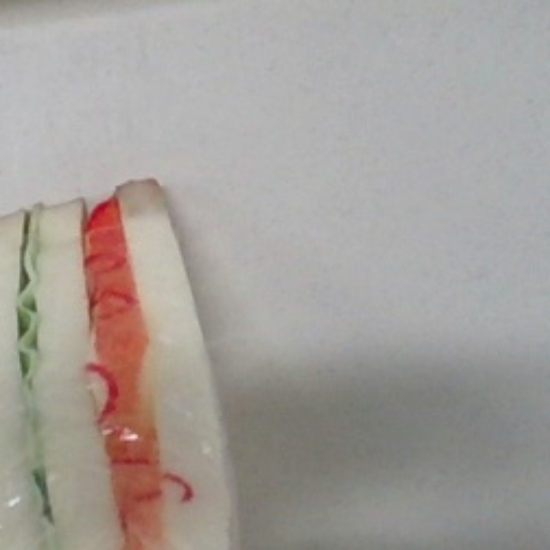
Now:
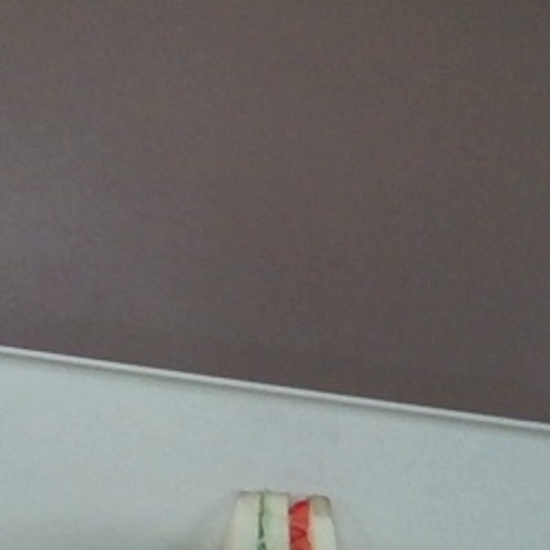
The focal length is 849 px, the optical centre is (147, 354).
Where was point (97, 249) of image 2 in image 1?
out of view
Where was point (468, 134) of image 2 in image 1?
out of view
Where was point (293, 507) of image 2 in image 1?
[90, 219]
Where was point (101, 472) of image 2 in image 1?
out of view
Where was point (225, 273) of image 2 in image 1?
out of view
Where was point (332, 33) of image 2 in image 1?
out of view
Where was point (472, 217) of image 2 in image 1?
out of view
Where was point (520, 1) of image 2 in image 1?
out of view
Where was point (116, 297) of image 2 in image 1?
out of view
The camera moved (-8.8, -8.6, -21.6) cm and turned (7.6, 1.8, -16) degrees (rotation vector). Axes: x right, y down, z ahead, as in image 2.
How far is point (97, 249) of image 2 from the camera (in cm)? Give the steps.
Match in image 1: out of view, so can't triangulate
Depth ≈ 43.4 cm
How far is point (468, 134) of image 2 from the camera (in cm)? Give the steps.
Match in image 1: out of view, so can't triangulate
Depth ≈ 43.9 cm
